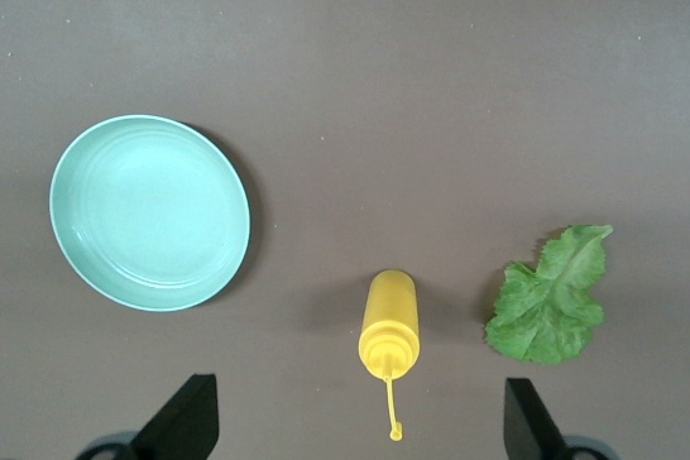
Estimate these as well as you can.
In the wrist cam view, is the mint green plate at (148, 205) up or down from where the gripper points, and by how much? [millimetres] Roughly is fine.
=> In the wrist camera image, the vertical offset of the mint green plate from the gripper's pointing line is 26 mm up.
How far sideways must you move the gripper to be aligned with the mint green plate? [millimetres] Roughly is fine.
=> To line the gripper up with the mint green plate, it needs to move 239 mm left.
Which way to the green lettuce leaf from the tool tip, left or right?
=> The green lettuce leaf lies to the gripper's right.
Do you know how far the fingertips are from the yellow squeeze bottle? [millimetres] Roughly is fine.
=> The yellow squeeze bottle lies roughly 154 mm from the fingertips.
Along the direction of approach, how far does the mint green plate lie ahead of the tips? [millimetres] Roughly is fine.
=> Measured along the approach axis, the fingertips are short of the mint green plate by 339 mm.
